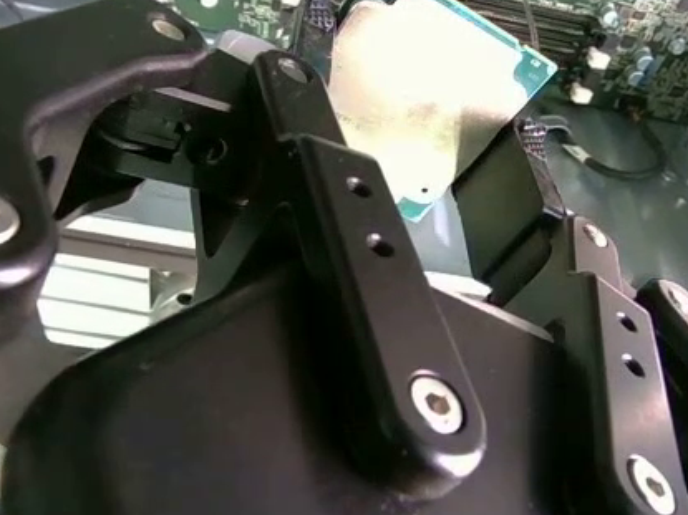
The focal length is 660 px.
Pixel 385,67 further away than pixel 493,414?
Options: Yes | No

Yes

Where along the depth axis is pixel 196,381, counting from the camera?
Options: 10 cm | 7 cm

7 cm

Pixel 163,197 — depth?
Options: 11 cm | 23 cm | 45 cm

23 cm

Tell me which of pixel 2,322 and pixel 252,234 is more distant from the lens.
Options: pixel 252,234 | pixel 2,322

pixel 252,234

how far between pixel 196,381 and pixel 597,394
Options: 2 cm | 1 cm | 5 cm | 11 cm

5 cm

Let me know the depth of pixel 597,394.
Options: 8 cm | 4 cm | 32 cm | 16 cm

8 cm

